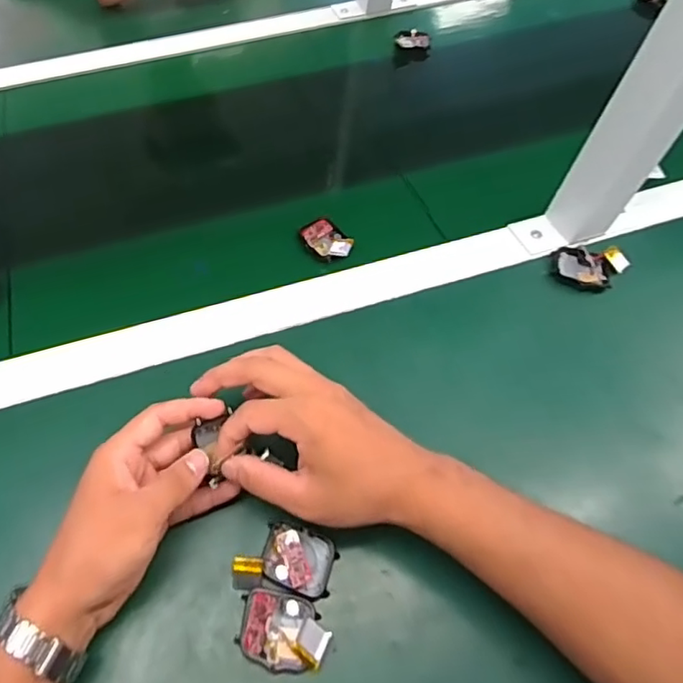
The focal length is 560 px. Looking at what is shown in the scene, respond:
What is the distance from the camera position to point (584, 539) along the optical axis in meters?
0.380

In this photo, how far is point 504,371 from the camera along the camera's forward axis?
0.493 meters

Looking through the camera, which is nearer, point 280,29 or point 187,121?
point 280,29

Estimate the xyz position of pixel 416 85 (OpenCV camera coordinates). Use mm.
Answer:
(95, -341, 718)

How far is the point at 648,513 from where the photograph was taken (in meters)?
0.458

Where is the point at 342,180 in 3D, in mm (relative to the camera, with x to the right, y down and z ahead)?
(-3, -297, 995)

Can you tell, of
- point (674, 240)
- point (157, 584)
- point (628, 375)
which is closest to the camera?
point (157, 584)

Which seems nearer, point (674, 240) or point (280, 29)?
point (674, 240)

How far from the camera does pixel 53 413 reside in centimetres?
42.4

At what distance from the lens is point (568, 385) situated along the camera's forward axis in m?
0.496

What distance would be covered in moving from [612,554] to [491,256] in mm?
266

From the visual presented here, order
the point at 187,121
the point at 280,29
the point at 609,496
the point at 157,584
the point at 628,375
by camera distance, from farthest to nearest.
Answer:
the point at 187,121
the point at 280,29
the point at 628,375
the point at 609,496
the point at 157,584

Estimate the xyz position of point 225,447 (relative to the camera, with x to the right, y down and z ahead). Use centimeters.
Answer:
(-8.0, 6.3, 37.9)

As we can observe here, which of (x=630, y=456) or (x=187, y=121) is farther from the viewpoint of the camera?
(x=187, y=121)

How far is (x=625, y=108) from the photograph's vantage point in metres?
0.452

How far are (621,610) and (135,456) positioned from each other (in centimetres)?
27.4

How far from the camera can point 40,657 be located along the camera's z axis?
0.312m

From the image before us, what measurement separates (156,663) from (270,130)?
0.888m

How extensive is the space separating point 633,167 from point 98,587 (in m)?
0.484

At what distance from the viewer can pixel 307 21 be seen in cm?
72.7

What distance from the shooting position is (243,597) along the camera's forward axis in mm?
393

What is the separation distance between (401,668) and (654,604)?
0.472 feet

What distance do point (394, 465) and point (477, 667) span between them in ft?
0.425
